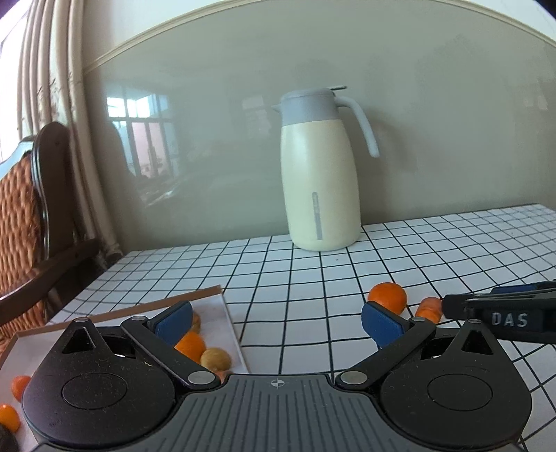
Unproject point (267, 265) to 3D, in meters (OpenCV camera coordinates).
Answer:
(-0.018, 0.042, 0.420)

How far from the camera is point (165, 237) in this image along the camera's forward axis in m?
0.61

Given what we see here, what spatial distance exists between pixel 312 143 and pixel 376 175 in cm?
20.4

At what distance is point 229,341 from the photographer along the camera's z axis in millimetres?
256

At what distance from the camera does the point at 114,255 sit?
60.7 centimetres

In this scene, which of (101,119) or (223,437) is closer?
(223,437)

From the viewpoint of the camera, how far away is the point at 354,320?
0.865ft

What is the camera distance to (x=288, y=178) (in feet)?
1.37

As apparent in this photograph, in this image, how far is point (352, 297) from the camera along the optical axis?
30.5cm

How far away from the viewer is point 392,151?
48.7cm

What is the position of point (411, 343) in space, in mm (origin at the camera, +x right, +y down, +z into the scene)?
(44, 35, 74)

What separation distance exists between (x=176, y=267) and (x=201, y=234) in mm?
142

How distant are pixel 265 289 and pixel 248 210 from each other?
0.26 meters

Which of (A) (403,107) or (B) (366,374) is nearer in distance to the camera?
(B) (366,374)

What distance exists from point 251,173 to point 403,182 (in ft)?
1.08

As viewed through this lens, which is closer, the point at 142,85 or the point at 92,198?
the point at 142,85

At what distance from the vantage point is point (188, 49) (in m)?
0.45

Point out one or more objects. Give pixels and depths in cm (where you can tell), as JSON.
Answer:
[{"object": "grey lid", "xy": [310, 108], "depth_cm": 36.3}, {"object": "tan fruit", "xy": [215, 359], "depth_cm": 21.0}, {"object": "orange fruit", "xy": [190, 346], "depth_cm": 22.0}, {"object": "shallow white tray", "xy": [228, 320]}]
